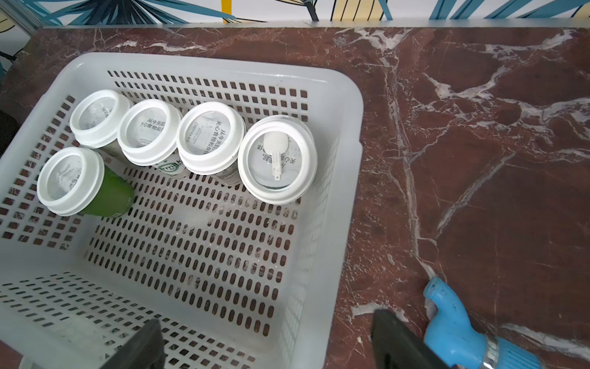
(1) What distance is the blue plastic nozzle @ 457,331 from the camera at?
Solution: roughly 218 mm
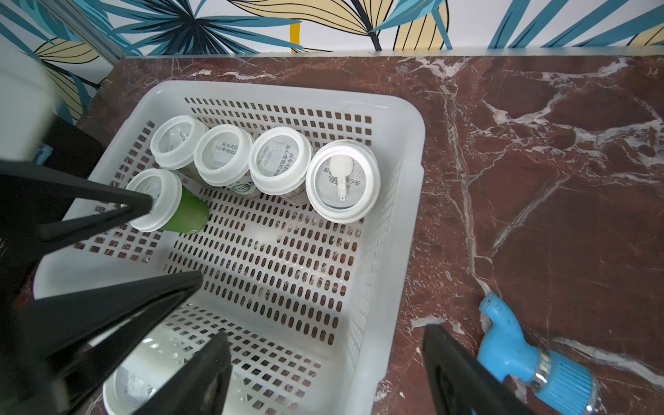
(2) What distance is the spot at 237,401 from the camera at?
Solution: roughly 165 mm
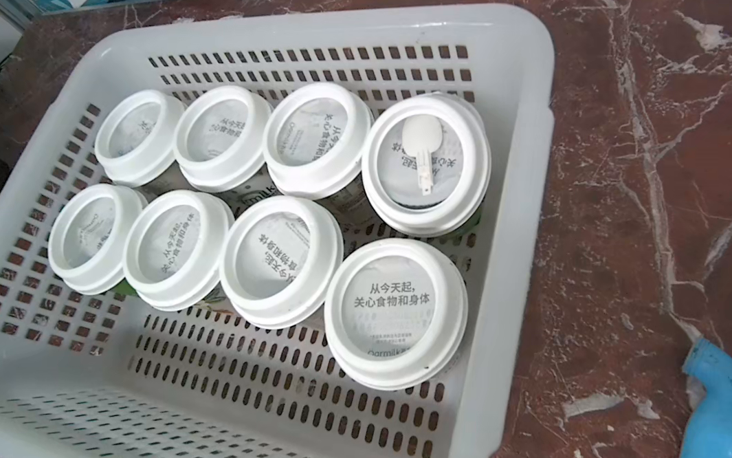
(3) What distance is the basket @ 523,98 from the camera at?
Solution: roughly 217 mm
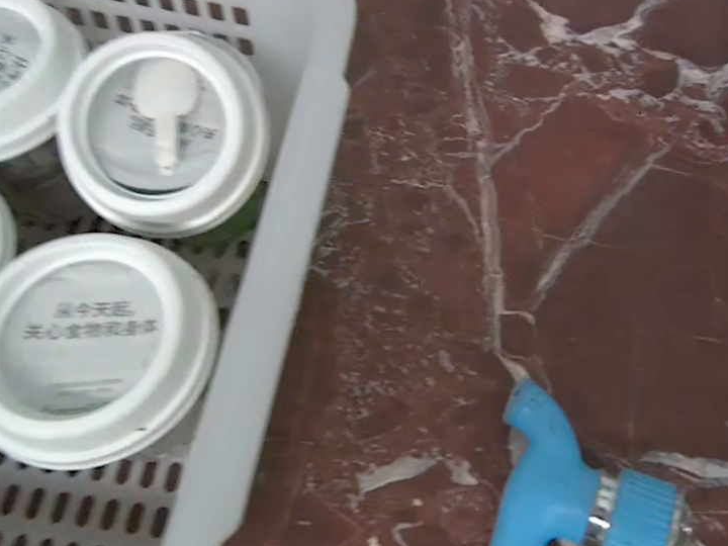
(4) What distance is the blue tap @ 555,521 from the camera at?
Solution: roughly 257 mm
